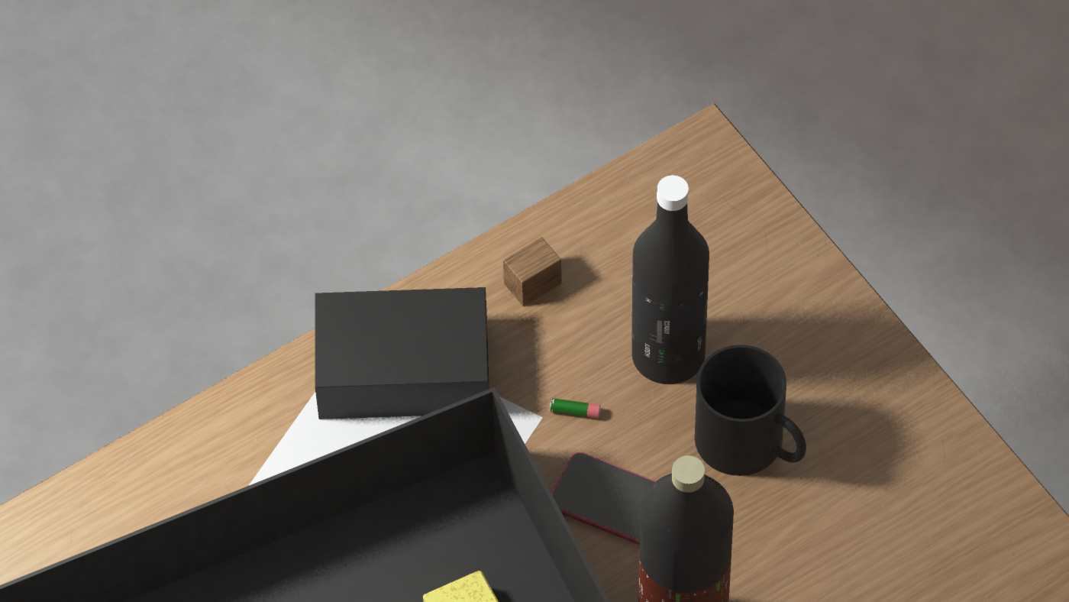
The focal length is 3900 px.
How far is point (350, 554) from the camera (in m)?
3.901
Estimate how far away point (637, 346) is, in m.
3.980
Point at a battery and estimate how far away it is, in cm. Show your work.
Position in the image: (575, 408)
Edge pixels: (550, 404), (599, 411)
Size in pixels = √((599 - 550)² + (411 - 404)²) = 49 px
Real size ≈ 5.1 cm
Distance = focal length × real size / size in pixels = 3900 × 5.1 / 49 = 405.9 cm
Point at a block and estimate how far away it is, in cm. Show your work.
Position in the image: (532, 271)
Edge pixels: (506, 287), (558, 256)
Size in pixels = √((558 - 506)² + (287 - 256)²) = 61 px
Real size ≈ 6.5 cm
Distance = focal length × real size / size in pixels = 3900 × 6.5 / 61 = 415.6 cm
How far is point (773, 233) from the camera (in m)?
4.105
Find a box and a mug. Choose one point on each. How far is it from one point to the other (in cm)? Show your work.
Box: at (398, 351), depth ≈ 395.9 cm
Mug: at (743, 412), depth ≈ 398.3 cm
Offset in the image plane ≈ 35.6 cm
Depth offset = 398.3 - 395.9 = 2.4 cm
Distance = √(offset in the image plane² + depth offset²) = √(35.6² + 2.4²) = 35.7 cm
